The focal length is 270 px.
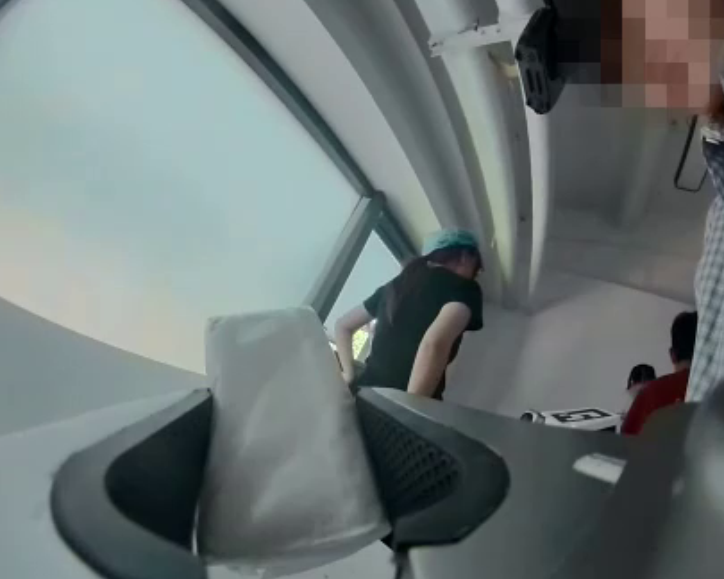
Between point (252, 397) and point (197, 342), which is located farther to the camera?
point (197, 342)

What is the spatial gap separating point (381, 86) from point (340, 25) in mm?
267

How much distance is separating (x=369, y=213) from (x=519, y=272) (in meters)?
1.35

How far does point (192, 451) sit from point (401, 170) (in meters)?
1.28

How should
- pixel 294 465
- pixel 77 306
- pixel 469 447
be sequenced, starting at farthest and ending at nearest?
pixel 77 306, pixel 294 465, pixel 469 447

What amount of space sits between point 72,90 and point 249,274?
3.002 ft

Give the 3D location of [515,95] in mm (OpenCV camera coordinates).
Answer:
(653, -729, 902)

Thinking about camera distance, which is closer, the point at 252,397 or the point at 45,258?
the point at 252,397

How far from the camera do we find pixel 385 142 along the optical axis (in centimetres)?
103.8

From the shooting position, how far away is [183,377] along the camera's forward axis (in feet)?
1.84

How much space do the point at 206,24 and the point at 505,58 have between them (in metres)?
1.07

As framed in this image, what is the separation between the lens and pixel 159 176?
0.65m

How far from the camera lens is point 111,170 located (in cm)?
52.8

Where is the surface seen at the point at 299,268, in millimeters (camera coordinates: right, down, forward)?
(-293, -97, 1257)

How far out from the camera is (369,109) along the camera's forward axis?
89.4 cm

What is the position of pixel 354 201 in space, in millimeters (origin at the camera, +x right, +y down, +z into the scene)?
(-27, -485, 1451)

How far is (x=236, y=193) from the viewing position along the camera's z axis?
89.9 centimetres

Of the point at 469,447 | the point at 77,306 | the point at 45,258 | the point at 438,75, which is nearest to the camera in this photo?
the point at 469,447

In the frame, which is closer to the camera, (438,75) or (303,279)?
(438,75)

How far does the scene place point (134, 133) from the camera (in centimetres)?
54.7

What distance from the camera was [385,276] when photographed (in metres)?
1.93

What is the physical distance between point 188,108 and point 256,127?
280 mm

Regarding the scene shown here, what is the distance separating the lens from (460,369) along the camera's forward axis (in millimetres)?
2797
